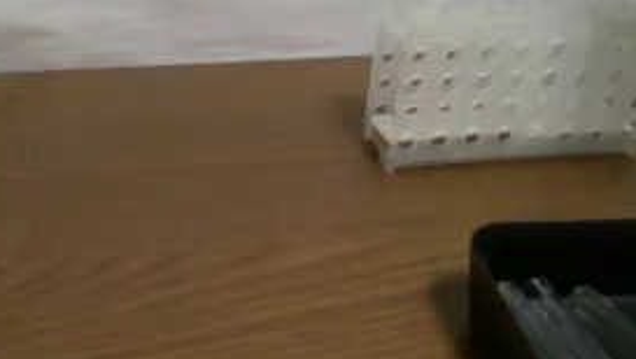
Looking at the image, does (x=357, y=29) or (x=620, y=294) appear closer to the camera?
(x=620, y=294)

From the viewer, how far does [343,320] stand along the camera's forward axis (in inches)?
14.82

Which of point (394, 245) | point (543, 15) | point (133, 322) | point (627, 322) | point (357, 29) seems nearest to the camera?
point (133, 322)

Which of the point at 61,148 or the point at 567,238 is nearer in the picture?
the point at 567,238

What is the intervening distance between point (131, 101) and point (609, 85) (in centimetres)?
32.5

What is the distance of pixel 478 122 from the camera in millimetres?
505

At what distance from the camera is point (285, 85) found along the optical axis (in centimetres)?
60.6

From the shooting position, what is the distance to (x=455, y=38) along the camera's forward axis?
47.1cm

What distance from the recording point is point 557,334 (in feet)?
1.228

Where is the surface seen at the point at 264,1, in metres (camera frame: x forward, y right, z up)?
(0.623, -0.046, 0.148)

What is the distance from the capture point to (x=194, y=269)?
0.398 m

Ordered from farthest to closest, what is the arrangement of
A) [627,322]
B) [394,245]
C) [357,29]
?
[357,29]
[394,245]
[627,322]

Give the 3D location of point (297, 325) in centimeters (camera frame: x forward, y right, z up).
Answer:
(37.1, -1.2, -7.0)

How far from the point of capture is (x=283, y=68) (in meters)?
0.634

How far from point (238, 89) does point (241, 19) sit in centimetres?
6.9

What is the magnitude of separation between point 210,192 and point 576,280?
0.672 ft

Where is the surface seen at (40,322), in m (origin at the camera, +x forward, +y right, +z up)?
(0.350, -0.134, -0.070)

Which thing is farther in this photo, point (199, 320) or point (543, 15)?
point (543, 15)

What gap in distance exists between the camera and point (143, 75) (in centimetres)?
60.6

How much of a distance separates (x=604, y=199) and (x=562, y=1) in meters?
0.132

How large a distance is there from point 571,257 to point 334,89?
0.863 ft

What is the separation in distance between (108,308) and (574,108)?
324 millimetres

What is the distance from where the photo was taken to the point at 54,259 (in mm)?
394
